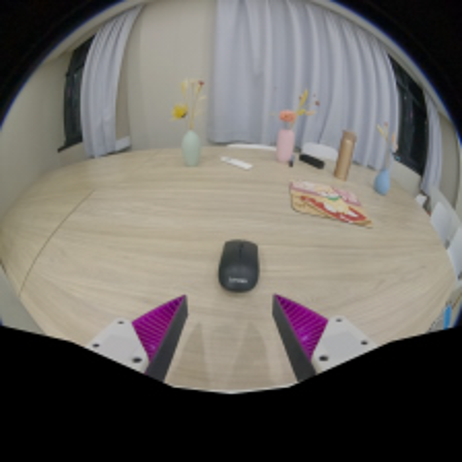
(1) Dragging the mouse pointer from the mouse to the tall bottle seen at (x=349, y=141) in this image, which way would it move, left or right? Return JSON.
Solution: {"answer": "right"}
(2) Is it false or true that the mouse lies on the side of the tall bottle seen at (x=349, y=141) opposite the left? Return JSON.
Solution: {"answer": "false"}
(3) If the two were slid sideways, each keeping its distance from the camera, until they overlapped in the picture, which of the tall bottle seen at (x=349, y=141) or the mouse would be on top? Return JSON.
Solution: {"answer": "the mouse"}
